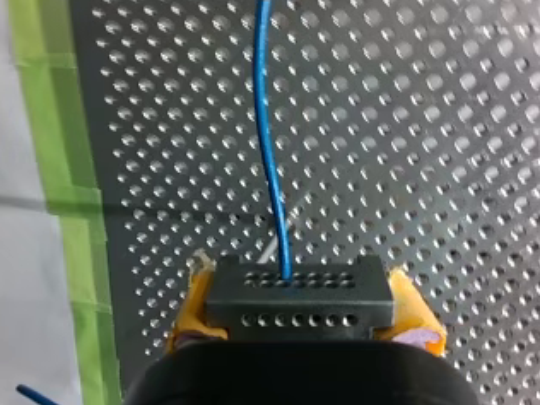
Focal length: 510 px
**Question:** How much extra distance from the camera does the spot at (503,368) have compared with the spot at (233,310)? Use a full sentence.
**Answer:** The spot at (503,368) sits deeper in the scene than the spot at (233,310), by 266mm.

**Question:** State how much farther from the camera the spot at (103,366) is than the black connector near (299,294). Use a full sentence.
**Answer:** Subtracting the depth of the black connector near (299,294) from that of the spot at (103,366) gives 368mm.

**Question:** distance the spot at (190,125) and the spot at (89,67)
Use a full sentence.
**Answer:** A string stretched from the spot at (190,125) to the spot at (89,67) would measure 84mm.

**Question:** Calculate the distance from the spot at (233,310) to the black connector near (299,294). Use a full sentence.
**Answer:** As the crow flies, the spot at (233,310) to the black connector near (299,294) is 14mm.

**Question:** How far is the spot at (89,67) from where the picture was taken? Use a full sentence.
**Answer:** The camera sees the spot at (89,67) at a depth of 385mm.

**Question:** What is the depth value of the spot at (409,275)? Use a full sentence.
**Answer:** The spot at (409,275) is at a depth of 369mm.

